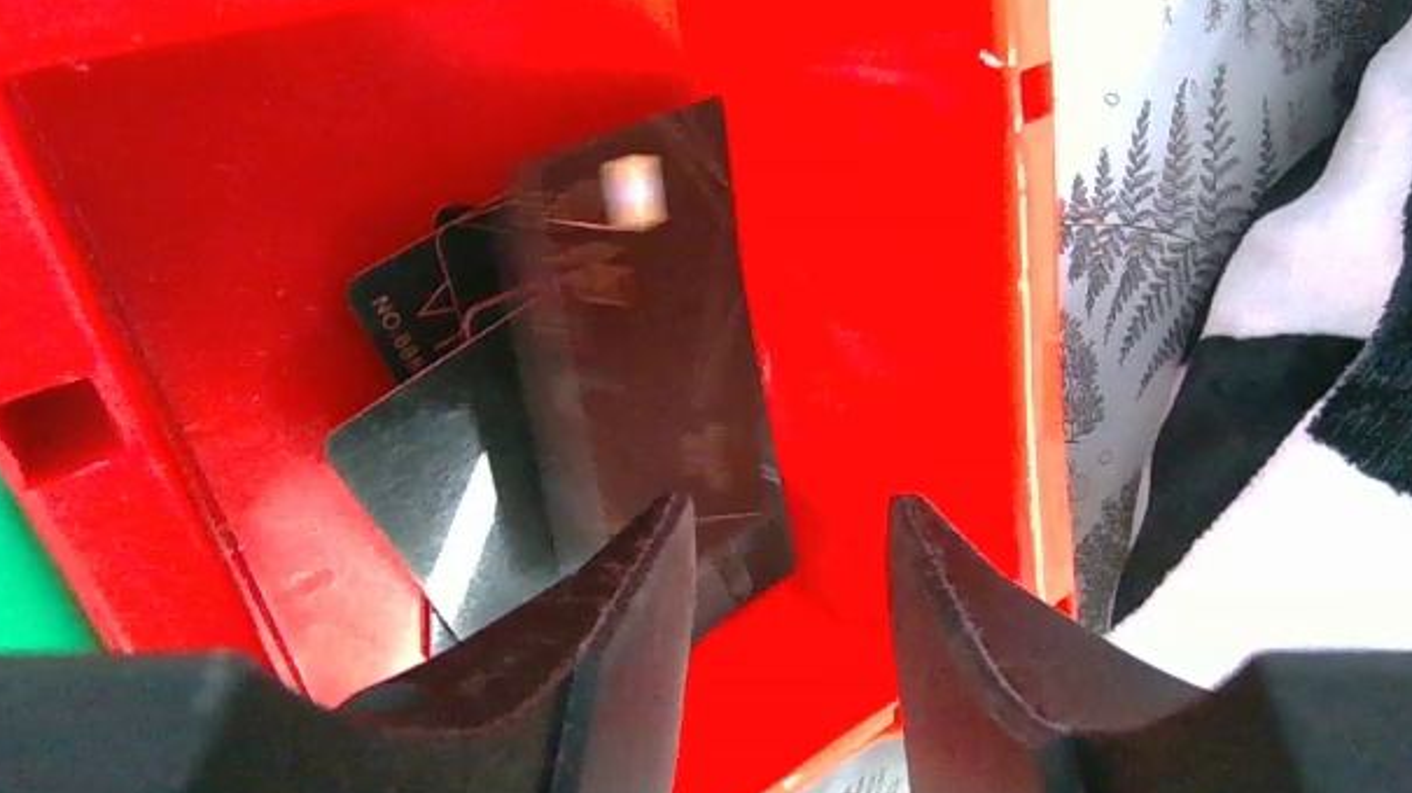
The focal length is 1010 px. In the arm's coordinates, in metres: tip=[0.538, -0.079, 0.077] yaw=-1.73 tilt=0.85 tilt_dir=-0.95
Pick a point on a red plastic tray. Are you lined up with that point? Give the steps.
Red plastic tray: pixel (166, 87)
Going straight down, the gripper lands at: (650, 425)
Offset right in the image ~ -0.064 m
Offset up in the image ~ 0.060 m
Image right, in the arm's axes = (cos(yaw), sin(yaw)) = (cos(-1.73), sin(-1.73)) = (-0.159, -0.987)
Image up, in the arm's axes = (-sin(yaw), cos(yaw)) = (0.987, -0.159)
Move = offset right * image right + offset up * image up = -0.064 * (-0.159, -0.987) + 0.060 * (0.987, -0.159) = (0.069, 0.054) m
New position = tip + move = (0.538, -0.079) + (0.069, 0.054) = (0.607, -0.025) m
Length of the move = sqrt(0.069**2 + 0.054**2) = 0.088 m
Lined up (within 0.02 m)? 0.088 >= 0.02, so no
